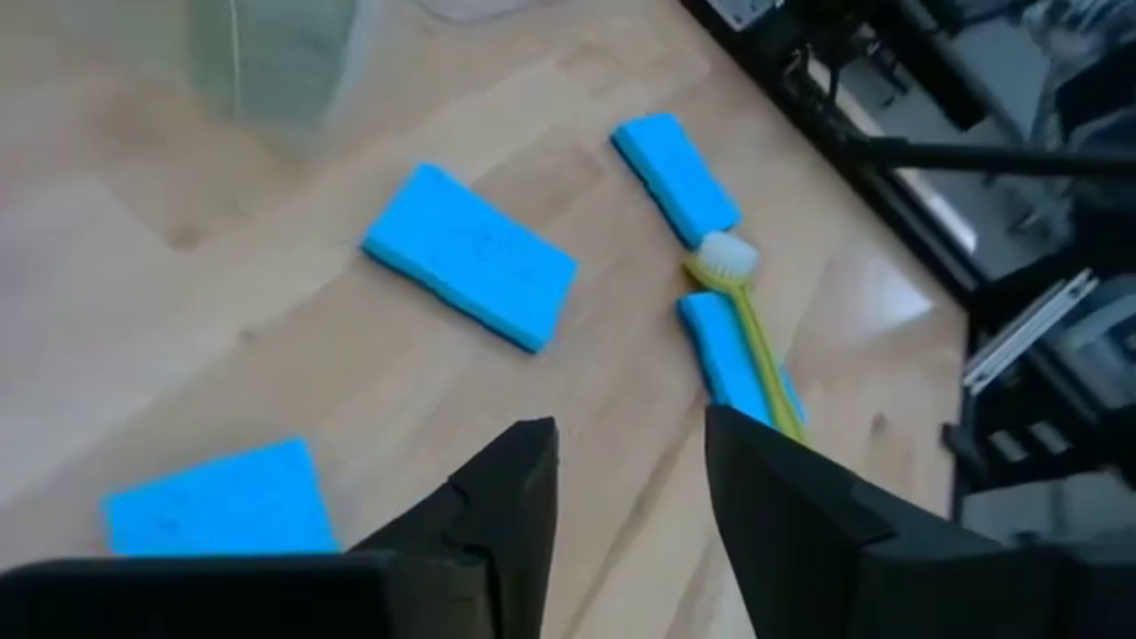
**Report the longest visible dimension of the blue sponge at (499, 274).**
I'd say 0.103 m.

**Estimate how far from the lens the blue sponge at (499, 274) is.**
The blue sponge at (499, 274) sits about 0.304 m away.

